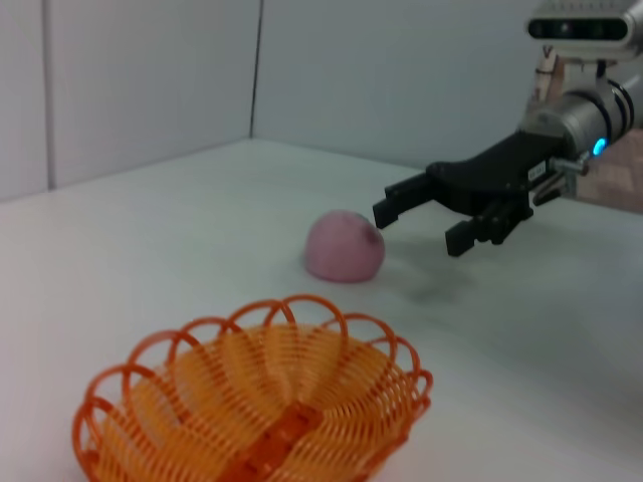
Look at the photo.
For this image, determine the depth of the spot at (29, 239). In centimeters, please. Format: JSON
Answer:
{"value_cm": 46.2}
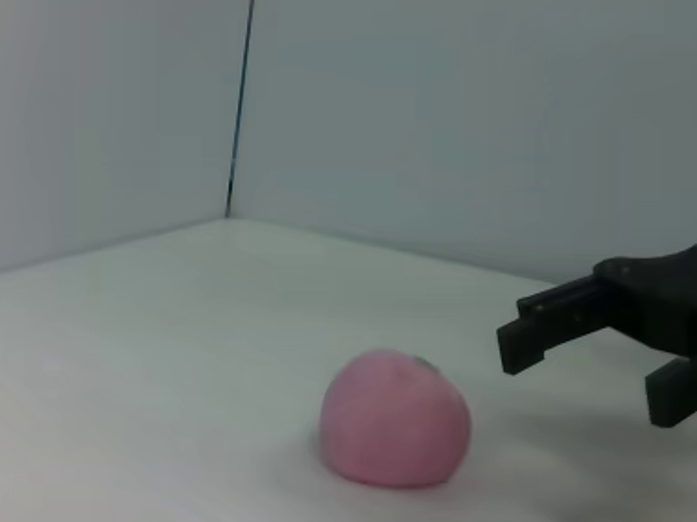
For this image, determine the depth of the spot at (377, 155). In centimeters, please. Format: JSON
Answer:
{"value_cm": 84.8}
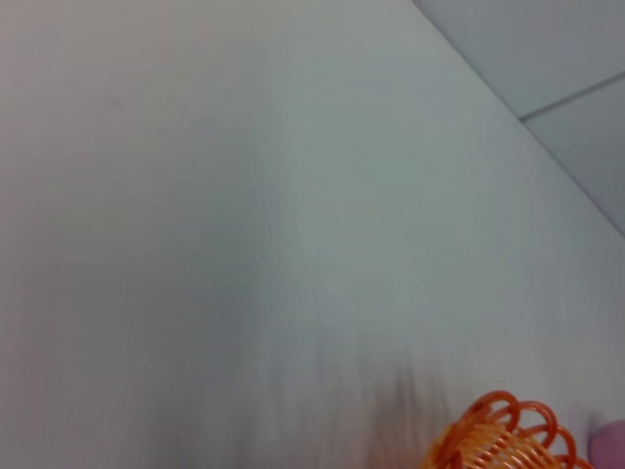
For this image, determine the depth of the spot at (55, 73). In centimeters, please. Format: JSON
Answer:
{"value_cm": 16.0}
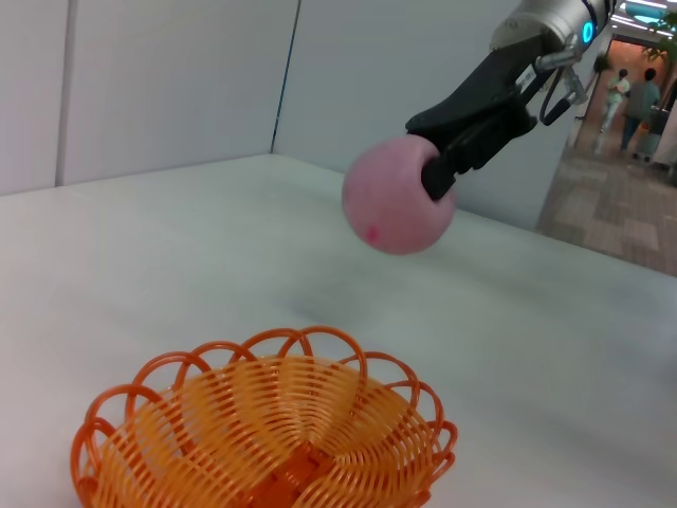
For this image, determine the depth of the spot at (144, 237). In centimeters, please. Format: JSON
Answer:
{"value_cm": 49.6}
